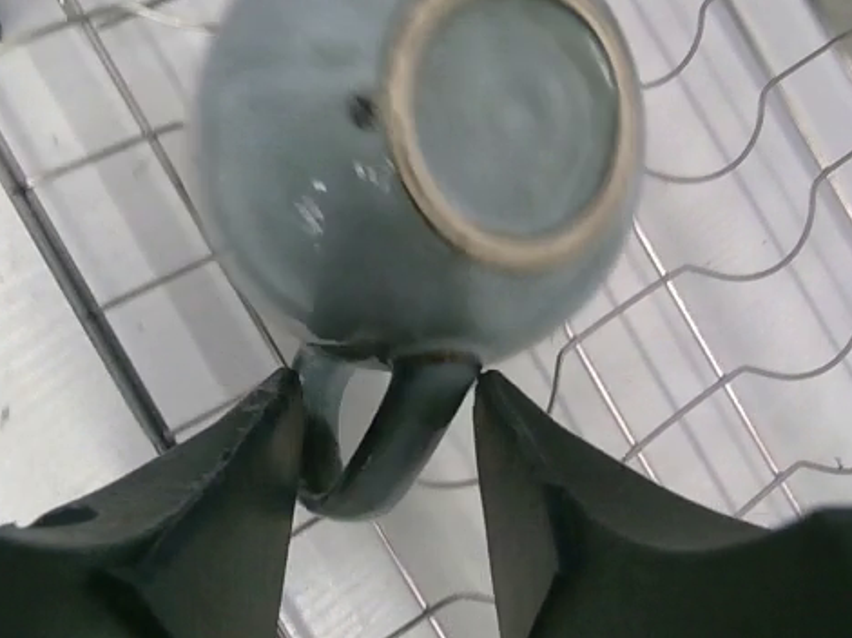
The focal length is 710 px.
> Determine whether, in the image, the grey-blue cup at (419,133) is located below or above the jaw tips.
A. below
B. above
B
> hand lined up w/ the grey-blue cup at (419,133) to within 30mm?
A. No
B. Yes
A
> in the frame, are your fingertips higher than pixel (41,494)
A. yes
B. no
A
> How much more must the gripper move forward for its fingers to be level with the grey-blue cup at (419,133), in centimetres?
1.5cm
